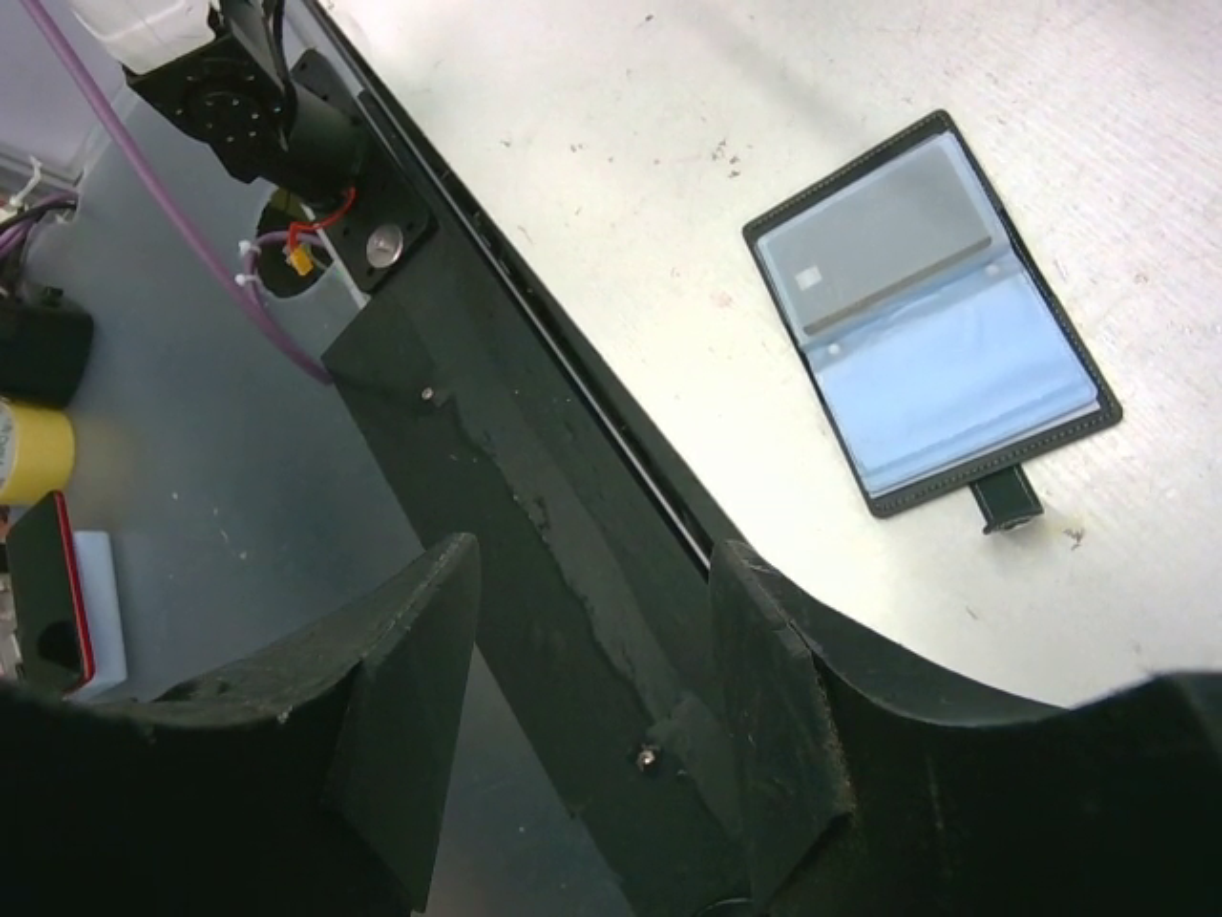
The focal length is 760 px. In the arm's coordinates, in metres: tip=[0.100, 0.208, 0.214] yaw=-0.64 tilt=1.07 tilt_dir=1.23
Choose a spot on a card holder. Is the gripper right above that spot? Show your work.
Card holder: at (951, 371)
Going straight down, the gripper lands at: (827, 552)
Error right in the image ~ 0.056 m
Error up in the image ~ 0.075 m
Image right, in the arm's axes = (cos(yaw), sin(yaw)) = (cos(-0.64), sin(-0.64)) = (0.802, -0.597)
Image up, in the arm's axes = (-sin(yaw), cos(yaw)) = (0.597, 0.802)
Move = error right * image right + error up * image up = 0.056 * (0.802, -0.597) + 0.075 * (0.597, 0.802) = (0.090, 0.027) m
New position = tip + move = (0.100, 0.208) + (0.090, 0.027) = (0.190, 0.235) m
Length of the move = sqrt(0.090**2 + 0.027**2) = 0.094 m
Lined up (within 0.02 m)? 0.094 >= 0.02, so no
